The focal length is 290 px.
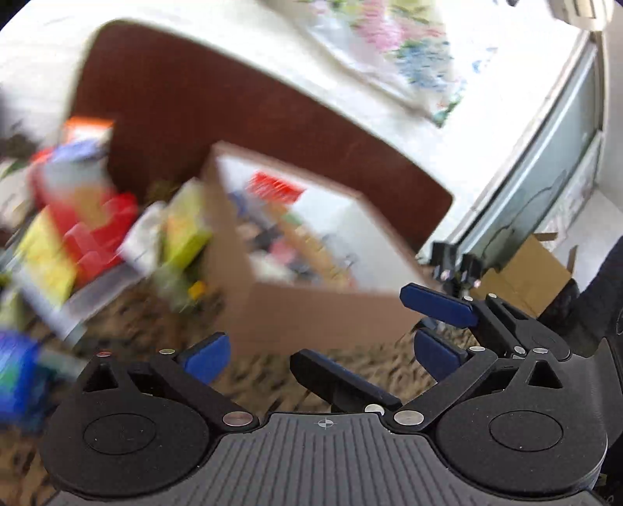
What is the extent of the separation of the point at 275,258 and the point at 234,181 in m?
0.15

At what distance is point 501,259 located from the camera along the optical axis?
1374 millimetres

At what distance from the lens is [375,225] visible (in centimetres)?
52.3

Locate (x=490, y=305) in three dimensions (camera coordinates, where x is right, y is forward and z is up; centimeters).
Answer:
(11.7, 17.8, -2.9)

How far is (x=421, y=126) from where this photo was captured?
1.849 feet

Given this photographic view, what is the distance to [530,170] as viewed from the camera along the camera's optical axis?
34.40 inches

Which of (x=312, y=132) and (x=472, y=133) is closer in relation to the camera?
(x=312, y=132)

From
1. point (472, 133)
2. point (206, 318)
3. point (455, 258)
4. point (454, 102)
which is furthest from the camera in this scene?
point (472, 133)

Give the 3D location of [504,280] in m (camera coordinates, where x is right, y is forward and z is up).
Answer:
(0.929, 1.281, -0.082)

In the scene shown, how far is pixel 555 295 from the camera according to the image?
1.07 meters

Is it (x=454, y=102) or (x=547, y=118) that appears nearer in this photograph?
(x=454, y=102)

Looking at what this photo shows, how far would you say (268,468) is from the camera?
0.04 m

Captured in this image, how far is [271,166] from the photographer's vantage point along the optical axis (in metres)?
0.43

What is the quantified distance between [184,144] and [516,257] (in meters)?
1.49

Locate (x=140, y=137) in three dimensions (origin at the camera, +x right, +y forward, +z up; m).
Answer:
(-0.249, 0.312, 0.173)

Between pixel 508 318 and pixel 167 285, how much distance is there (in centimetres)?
30.4

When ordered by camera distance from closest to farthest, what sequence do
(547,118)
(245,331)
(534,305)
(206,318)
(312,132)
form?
(245,331)
(206,318)
(312,132)
(547,118)
(534,305)

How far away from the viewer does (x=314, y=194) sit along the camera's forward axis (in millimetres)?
510

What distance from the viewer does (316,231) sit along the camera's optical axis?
0.58 metres

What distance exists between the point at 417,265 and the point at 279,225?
224 millimetres

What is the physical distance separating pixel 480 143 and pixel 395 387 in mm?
709

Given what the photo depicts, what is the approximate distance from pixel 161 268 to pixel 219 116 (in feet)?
0.74

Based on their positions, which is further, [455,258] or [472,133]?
[472,133]
